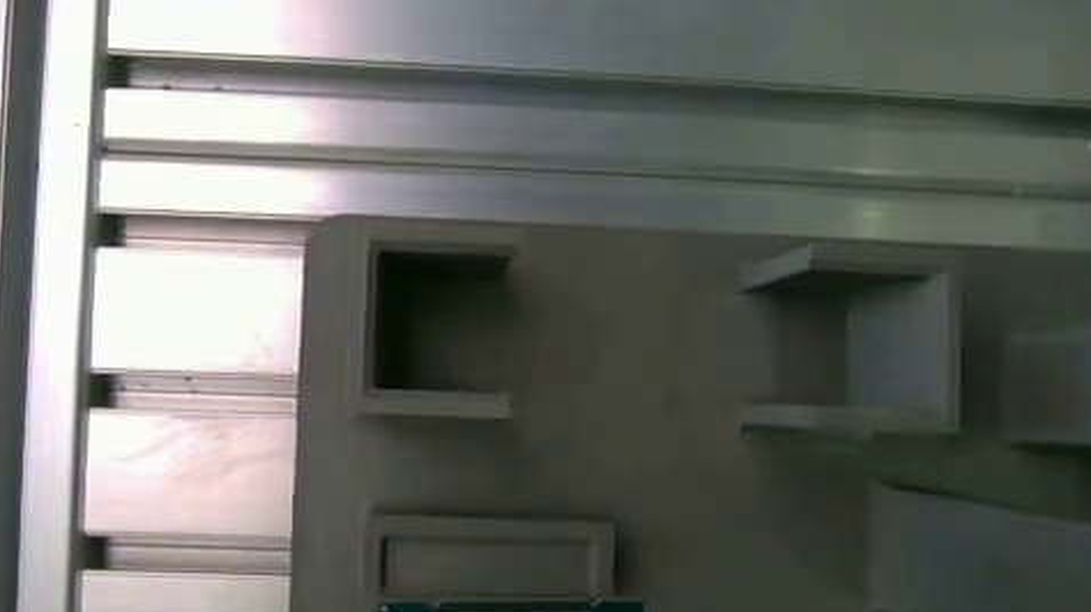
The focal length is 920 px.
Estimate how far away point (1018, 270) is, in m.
0.231
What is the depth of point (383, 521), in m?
0.209
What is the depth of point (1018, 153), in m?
0.238
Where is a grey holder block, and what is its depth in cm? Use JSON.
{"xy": [864, 318], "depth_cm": 21.9}
